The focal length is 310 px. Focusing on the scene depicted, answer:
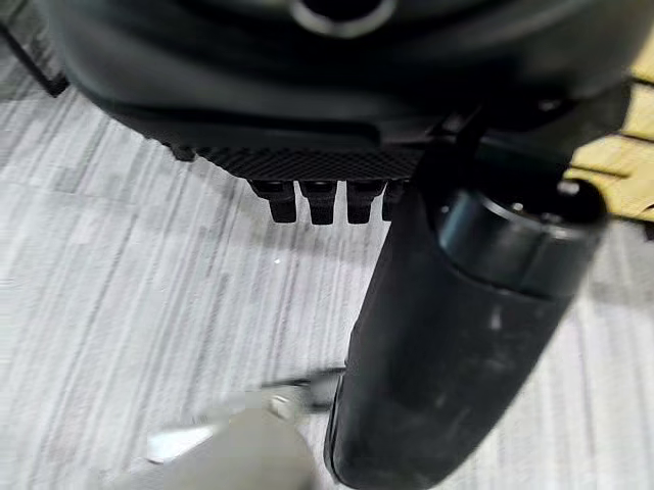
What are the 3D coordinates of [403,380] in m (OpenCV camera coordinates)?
(0.012, 0.026, 0.064)

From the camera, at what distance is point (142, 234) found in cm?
65.6

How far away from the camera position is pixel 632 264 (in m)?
0.719

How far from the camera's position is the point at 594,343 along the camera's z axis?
650 millimetres

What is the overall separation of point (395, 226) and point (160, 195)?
30.31 inches

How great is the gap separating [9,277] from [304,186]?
0.806m

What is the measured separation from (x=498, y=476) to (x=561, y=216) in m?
0.691

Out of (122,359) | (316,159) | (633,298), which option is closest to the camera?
(316,159)

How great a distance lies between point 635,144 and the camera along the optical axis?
1.644 feet

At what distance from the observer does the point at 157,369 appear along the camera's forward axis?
0.567m

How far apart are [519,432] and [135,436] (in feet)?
2.264

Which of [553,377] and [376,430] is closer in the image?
[376,430]

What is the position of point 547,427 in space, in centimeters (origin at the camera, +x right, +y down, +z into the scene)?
(38.4, 32.2, 58.7)

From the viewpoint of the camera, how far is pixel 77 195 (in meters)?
0.676

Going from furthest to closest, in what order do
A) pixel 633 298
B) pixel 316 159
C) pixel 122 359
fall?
pixel 633 298
pixel 122 359
pixel 316 159

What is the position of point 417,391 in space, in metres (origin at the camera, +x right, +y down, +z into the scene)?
(0.015, 0.028, 0.064)

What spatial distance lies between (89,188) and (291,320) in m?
0.546

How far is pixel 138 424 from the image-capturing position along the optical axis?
0.536m

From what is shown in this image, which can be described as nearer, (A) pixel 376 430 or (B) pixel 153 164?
(A) pixel 376 430

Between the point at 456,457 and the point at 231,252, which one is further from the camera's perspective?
the point at 231,252

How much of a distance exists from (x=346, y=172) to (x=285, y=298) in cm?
56.5

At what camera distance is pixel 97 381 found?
555mm

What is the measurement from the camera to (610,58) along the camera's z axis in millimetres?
42
